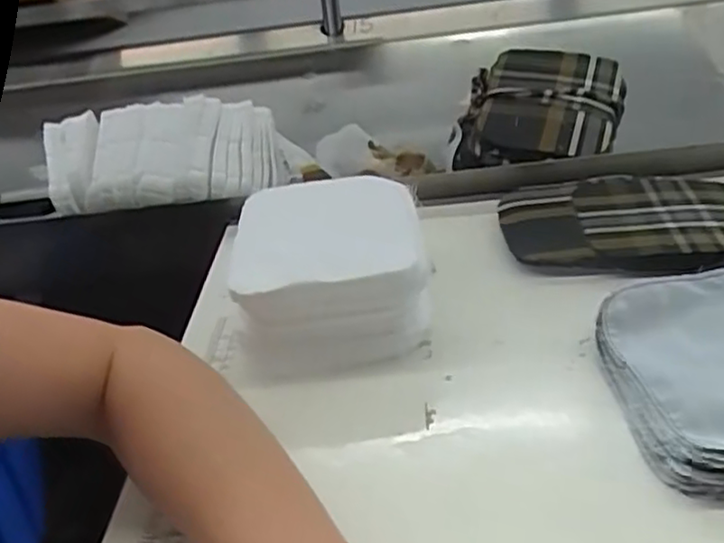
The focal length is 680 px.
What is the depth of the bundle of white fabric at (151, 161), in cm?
67.7
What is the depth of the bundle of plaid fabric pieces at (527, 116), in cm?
68.2
